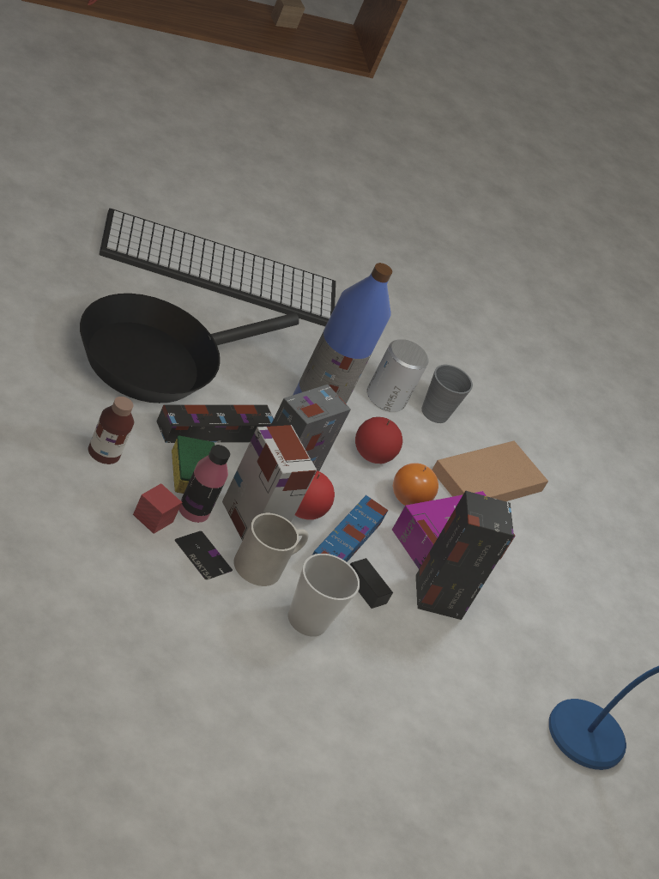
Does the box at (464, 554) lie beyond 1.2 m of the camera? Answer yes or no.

Yes

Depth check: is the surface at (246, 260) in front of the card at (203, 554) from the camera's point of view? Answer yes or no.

No

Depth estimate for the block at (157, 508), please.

2.79 m

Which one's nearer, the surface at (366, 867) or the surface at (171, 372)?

The surface at (366, 867)

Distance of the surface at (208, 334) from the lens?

3.13 m

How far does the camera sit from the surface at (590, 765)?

2.78 m

